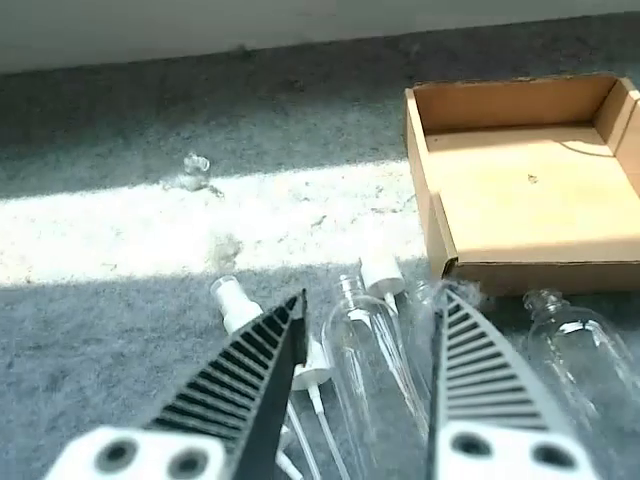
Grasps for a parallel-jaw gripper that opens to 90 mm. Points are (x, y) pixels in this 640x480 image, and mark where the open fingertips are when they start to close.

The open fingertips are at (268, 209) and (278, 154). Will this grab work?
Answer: No

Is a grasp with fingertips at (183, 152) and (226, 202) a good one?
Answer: Yes

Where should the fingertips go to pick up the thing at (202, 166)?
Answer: [[190, 189], [214, 163]]

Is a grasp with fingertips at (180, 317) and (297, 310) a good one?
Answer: Yes

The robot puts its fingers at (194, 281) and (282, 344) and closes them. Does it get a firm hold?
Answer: Yes

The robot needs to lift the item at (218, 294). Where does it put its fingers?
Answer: [[203, 332], [265, 289]]

